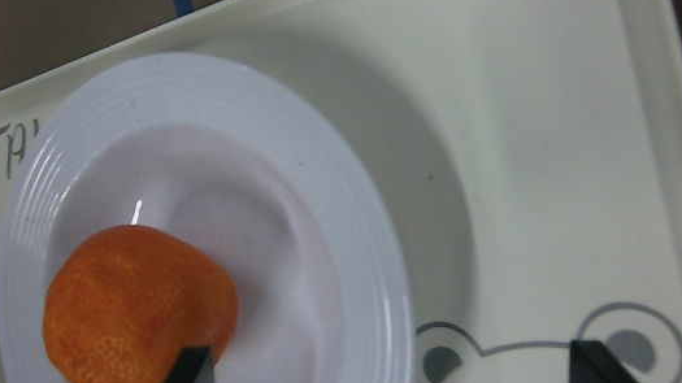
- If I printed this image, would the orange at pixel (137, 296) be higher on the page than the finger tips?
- Yes.
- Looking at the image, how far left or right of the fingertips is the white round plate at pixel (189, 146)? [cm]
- Left by 8.1 cm.
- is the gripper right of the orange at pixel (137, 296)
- Yes.
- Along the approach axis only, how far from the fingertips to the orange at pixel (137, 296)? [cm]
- 6.7 cm.
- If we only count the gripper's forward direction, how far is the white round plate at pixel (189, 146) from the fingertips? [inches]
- 4.5 in.
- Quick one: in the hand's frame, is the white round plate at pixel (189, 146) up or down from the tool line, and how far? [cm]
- Up by 4.3 cm.
